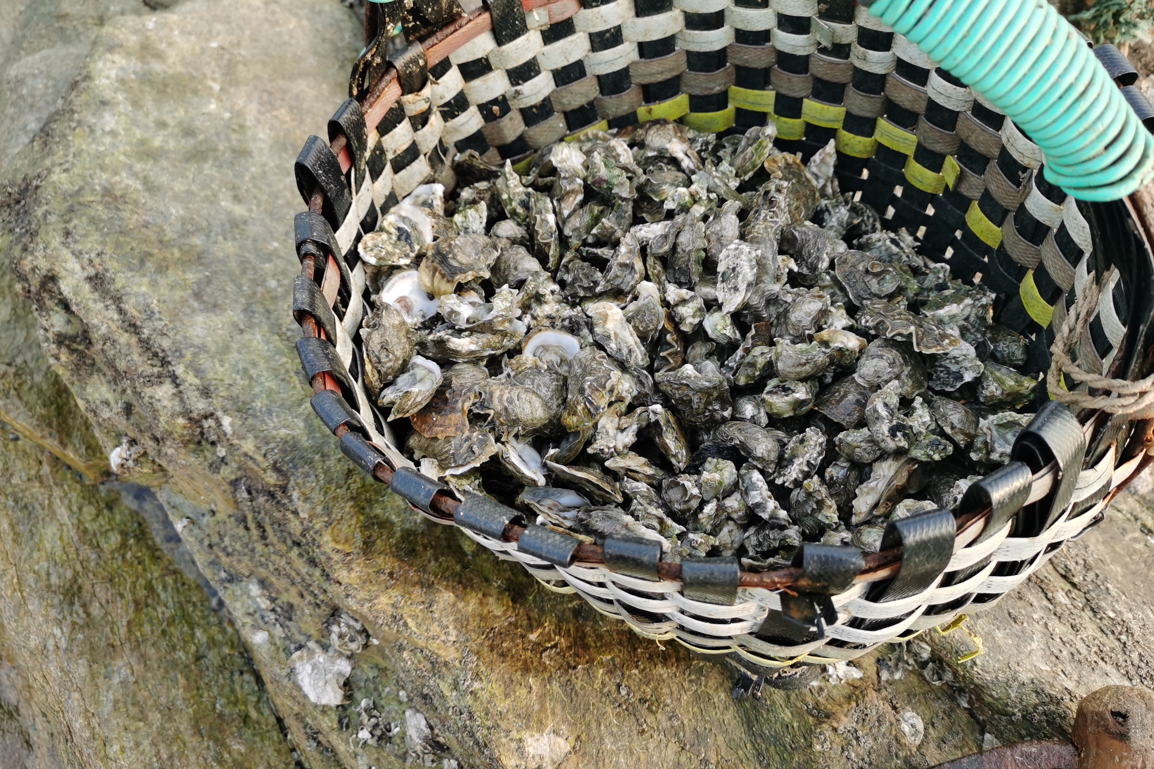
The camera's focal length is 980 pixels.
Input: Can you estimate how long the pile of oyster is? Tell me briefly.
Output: 380 mm.
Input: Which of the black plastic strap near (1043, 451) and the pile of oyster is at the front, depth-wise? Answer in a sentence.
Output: The black plastic strap is in front.
